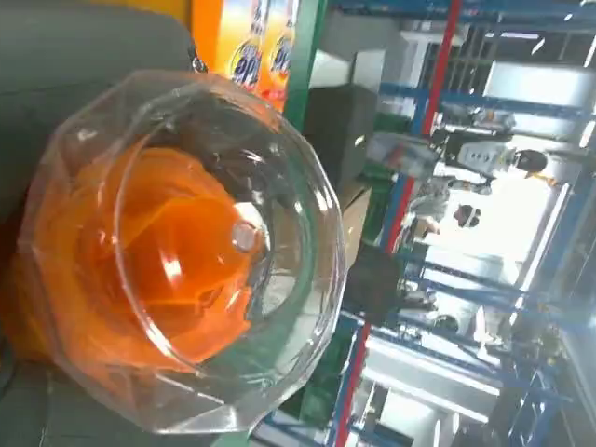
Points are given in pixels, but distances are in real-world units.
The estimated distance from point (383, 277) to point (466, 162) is 1.53 m.
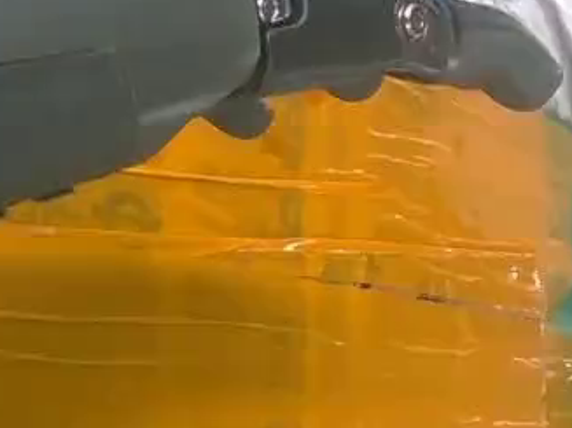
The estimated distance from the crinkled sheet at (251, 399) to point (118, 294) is 0.07 m.
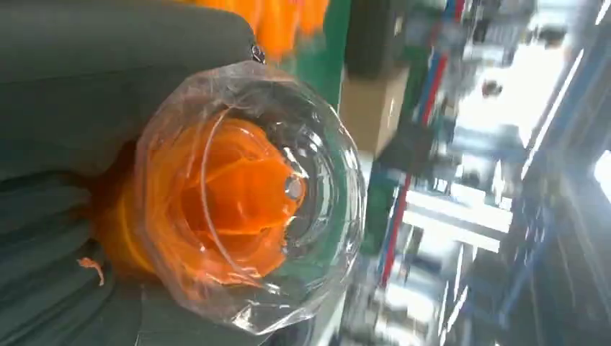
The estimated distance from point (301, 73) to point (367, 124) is 0.30 m.
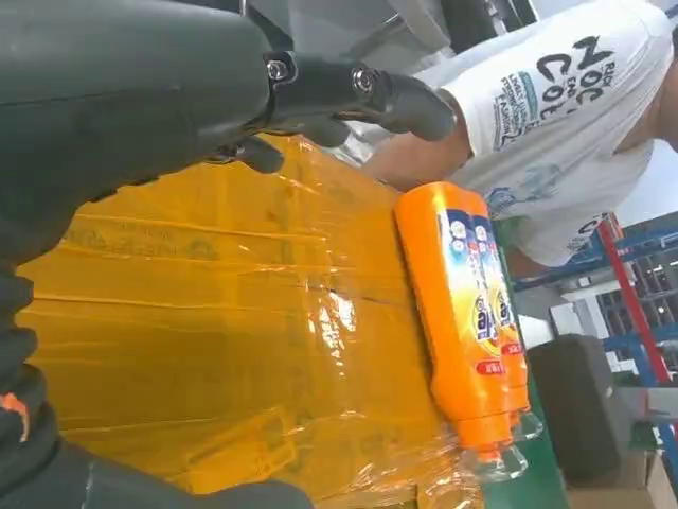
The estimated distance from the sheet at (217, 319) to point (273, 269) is 0.07 m.
